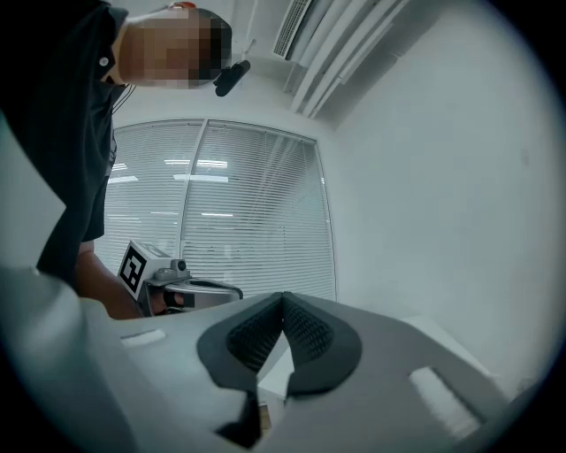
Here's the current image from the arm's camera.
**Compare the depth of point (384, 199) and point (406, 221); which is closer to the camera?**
Point (406, 221).

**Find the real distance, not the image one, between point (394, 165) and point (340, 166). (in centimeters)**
58.7 cm.

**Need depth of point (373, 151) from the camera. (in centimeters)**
97.7 cm.

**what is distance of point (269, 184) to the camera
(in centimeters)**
101.3 cm.

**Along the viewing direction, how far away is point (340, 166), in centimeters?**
130.9 cm.

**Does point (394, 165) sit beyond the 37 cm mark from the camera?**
Yes.

